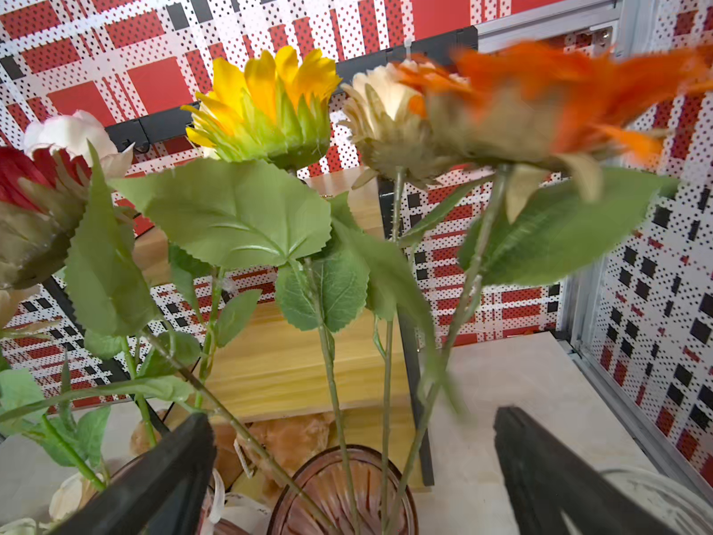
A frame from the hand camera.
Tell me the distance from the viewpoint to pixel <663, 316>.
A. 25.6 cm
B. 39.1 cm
B
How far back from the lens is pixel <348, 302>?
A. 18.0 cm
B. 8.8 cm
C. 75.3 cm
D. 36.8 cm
A
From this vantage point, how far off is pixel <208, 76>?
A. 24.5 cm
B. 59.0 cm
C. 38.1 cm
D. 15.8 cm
C
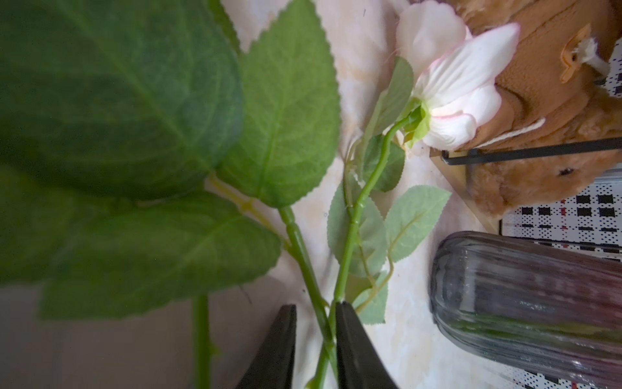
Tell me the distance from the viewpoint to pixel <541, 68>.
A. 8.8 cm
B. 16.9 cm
B
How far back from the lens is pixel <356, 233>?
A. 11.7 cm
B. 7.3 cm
A
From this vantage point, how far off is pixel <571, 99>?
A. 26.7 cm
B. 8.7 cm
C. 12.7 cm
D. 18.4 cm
D
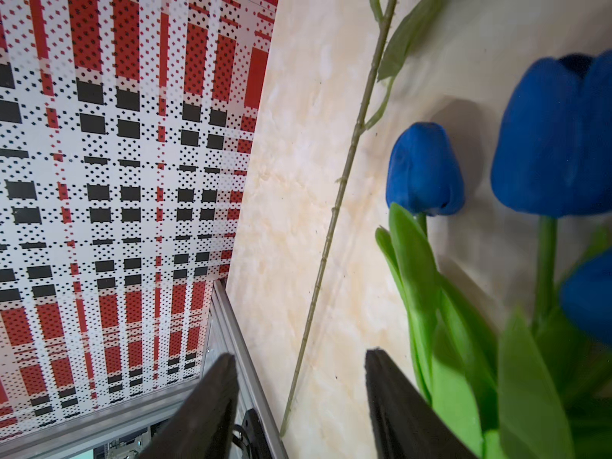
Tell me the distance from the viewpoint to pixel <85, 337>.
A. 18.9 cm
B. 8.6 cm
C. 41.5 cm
C
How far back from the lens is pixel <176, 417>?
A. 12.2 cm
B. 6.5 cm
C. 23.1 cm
B
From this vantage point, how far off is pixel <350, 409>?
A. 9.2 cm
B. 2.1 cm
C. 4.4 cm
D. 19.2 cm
D
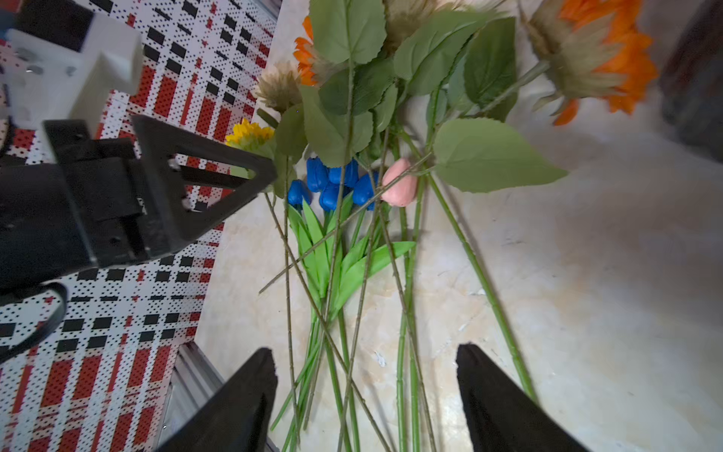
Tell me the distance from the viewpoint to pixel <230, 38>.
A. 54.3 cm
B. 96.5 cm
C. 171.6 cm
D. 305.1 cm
A
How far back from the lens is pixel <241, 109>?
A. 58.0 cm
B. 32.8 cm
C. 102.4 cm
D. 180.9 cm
A
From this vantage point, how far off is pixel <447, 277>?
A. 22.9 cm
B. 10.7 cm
A
